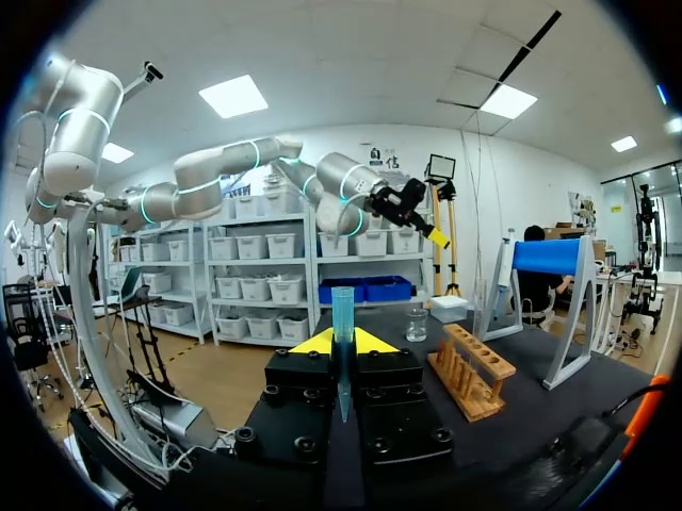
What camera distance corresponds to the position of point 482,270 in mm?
2501

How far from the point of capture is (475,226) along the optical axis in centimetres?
252.4

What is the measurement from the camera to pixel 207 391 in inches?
47.86

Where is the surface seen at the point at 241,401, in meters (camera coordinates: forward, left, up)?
(1.183, 0.732, -1.078)

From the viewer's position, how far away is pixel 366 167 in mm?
533

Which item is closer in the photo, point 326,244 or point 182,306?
point 326,244

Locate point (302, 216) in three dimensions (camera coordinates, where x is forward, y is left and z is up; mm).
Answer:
(2064, 405, 301)

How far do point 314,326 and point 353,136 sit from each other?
2.274 meters

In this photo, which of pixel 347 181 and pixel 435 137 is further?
pixel 435 137

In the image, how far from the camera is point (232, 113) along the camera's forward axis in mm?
1992

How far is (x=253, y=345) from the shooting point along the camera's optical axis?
2.186 m

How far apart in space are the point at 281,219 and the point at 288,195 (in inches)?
10.19

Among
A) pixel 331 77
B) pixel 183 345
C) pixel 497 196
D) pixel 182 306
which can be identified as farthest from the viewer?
pixel 497 196

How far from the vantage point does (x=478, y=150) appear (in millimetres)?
2548

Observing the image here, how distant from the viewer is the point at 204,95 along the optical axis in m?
1.522

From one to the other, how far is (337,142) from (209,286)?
2.303 metres

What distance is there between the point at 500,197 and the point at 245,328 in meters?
3.615

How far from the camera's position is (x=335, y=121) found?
254.2cm

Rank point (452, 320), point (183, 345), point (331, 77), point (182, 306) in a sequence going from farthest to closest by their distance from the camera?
point (182, 306) > point (183, 345) > point (331, 77) > point (452, 320)

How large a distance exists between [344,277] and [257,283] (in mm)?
998

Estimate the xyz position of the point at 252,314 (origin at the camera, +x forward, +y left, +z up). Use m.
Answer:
(2.269, 1.036, -0.730)

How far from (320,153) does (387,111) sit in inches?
38.98

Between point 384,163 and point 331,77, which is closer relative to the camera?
point 331,77
